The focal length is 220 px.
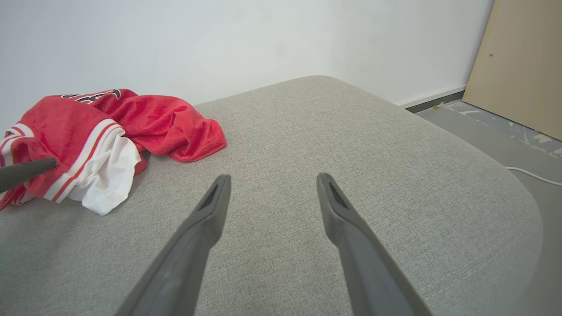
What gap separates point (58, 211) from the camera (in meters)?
0.247

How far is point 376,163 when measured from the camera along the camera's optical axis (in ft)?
0.823

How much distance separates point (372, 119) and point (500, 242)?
0.210m

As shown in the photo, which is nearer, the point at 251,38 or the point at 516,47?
the point at 251,38

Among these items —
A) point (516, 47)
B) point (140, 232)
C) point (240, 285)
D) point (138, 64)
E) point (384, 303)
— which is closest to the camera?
point (384, 303)

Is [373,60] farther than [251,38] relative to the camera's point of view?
Yes

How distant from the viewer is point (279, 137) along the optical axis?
1.009ft

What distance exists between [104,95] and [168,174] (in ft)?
0.477

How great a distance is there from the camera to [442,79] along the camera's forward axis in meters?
0.910

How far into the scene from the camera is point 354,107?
0.360 meters

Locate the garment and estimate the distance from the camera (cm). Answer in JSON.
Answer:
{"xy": [87, 131], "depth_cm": 25.3}

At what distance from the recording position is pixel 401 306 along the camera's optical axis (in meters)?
0.053

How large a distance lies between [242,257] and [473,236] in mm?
206

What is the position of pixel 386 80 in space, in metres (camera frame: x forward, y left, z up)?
(0.825, -0.408, 0.365)

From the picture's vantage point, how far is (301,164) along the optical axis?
10.28 inches

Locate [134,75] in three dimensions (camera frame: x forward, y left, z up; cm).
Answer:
(56.9, 40.0, 26.8)

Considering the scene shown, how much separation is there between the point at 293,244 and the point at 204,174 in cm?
14.3

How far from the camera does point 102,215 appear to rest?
0.767 ft
